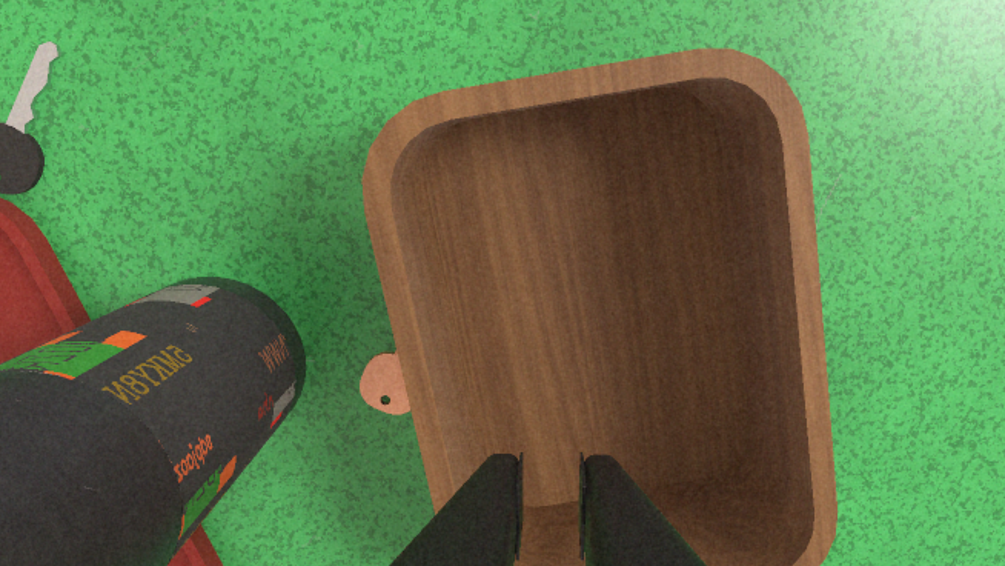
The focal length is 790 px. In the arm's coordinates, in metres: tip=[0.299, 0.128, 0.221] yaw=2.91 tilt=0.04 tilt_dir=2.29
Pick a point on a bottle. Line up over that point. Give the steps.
Bottle: pixel (94, 466)
Spot straight below the gripper: (539, 296)
Gap right in the image ≈ -0.097 m
Gap up in the image ≈ -0.008 m
Image right, in the arm's axes = (cos(yaw), sin(yaw)) = (cos(2.91), sin(2.91)) = (-0.973, 0.230)
Image up, in the arm's axes = (-sin(yaw), cos(yaw)) = (-0.230, -0.973)
Move = gap right × image right + gap up × image up = -0.097 × (-0.973, 0.230) + (-0.008) × (-0.230, -0.973) = (0.096, -0.015) m
Target = tip + move = (0.299, 0.128) + (0.096, -0.015) = (0.395, 0.113) m
Length of the move = √(0.096² + (-0.015)²) = 0.097 m
Already lined up (within 0.02 m)? 0.097 ≥ 0.02, so no
